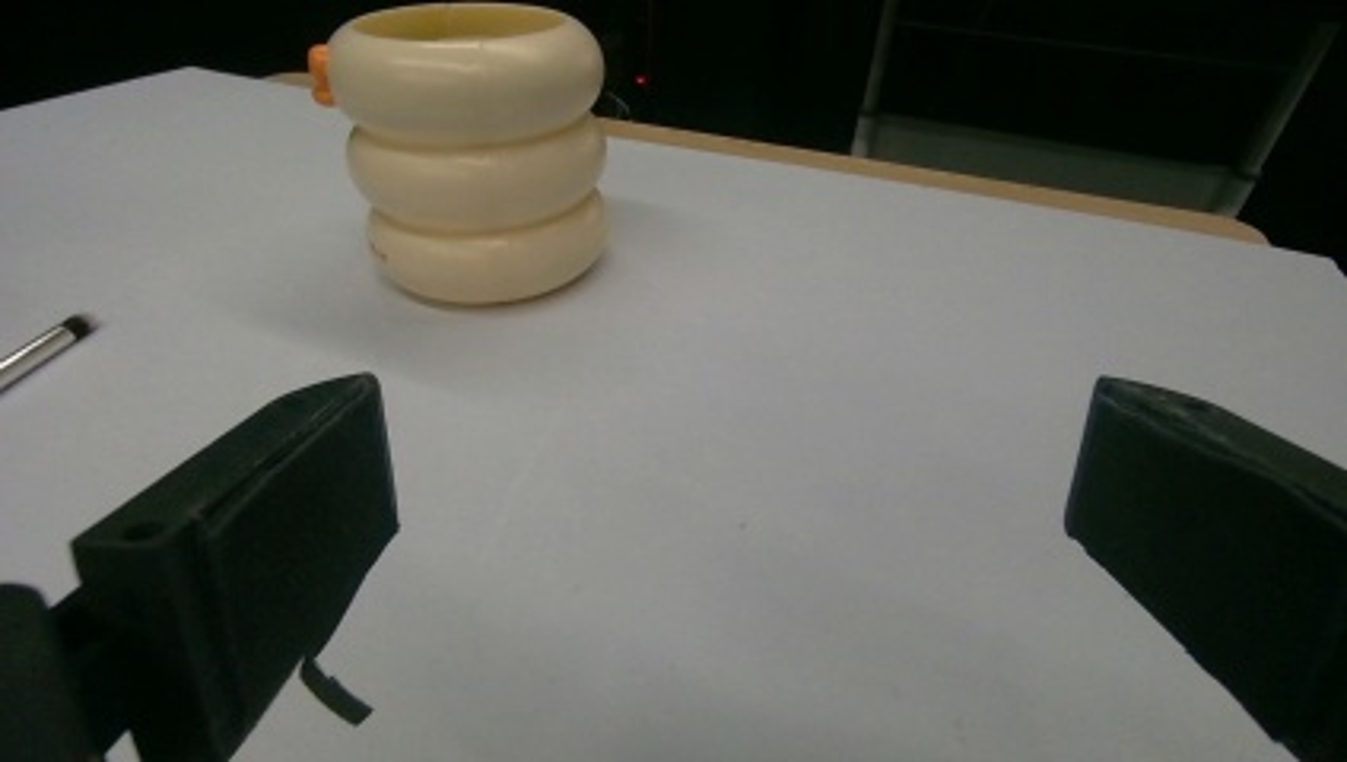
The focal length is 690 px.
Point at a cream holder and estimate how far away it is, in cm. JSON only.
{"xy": [465, 80], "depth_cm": 22.6}
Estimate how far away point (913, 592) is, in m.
0.174
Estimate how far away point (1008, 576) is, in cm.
17.8
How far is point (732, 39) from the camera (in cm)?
163.2
